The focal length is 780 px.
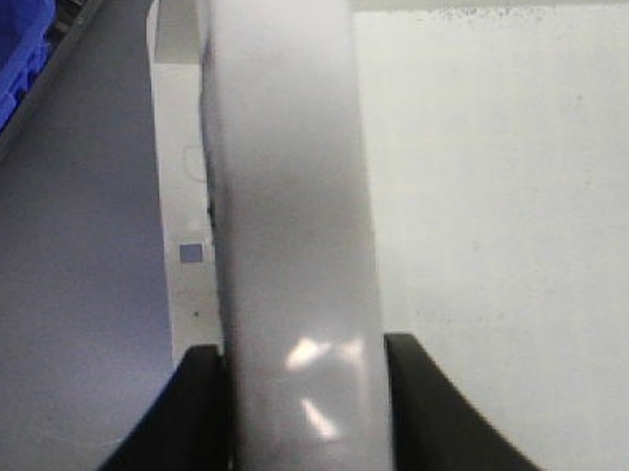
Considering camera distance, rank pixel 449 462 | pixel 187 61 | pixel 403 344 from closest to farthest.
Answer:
pixel 449 462
pixel 403 344
pixel 187 61

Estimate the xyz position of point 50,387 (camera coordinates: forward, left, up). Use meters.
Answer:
(0.986, 0.325, -0.186)

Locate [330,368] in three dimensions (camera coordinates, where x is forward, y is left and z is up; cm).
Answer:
(9.1, -0.2, -1.5)

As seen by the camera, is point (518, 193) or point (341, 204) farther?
point (518, 193)

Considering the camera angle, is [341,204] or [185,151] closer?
[341,204]

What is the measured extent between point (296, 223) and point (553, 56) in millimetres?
245

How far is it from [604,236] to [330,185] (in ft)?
0.82

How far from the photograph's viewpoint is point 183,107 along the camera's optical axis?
0.28 m

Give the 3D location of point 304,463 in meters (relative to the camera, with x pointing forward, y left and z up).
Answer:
(0.090, 0.001, -0.025)

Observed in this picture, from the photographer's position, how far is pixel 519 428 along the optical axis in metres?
0.30

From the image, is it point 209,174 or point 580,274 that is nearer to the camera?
point 209,174

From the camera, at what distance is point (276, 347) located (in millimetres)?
90

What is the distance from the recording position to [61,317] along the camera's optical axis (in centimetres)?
100.3

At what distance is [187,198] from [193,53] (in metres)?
0.05

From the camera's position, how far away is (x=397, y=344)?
11.8 centimetres

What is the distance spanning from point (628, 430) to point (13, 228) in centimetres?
86.5

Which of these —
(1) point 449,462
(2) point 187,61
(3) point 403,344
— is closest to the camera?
(1) point 449,462

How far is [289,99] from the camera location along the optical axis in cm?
9.1

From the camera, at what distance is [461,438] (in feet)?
0.30

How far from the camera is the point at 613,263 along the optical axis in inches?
12.43

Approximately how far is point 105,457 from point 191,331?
548 millimetres

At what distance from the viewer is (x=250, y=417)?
0.09 m

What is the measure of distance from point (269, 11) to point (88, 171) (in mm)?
971
